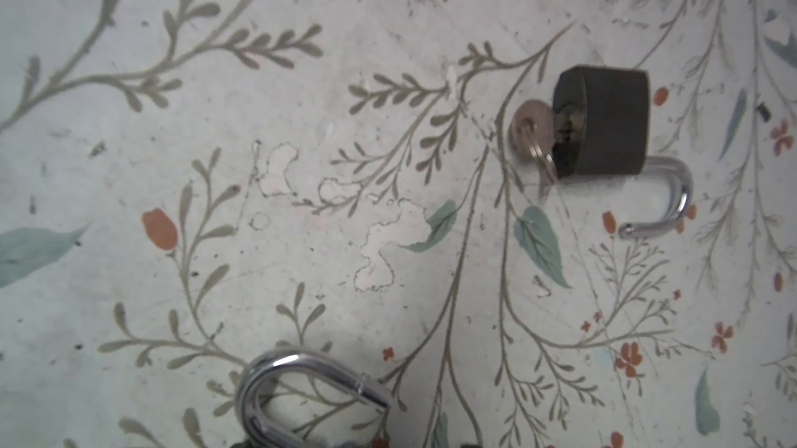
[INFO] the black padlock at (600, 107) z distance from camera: 10.7 centimeters
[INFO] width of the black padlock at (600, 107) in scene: 3.1 centimeters
